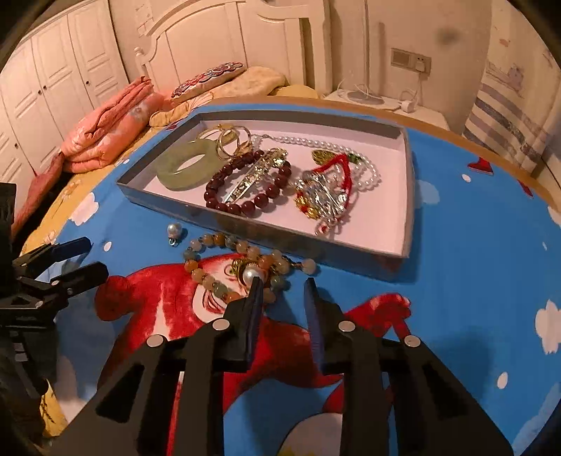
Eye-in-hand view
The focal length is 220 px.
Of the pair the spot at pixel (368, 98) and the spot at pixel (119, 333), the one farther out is the spot at pixel (368, 98).
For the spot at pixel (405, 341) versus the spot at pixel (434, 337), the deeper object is the spot at pixel (434, 337).
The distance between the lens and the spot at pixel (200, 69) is 39.5 inches.
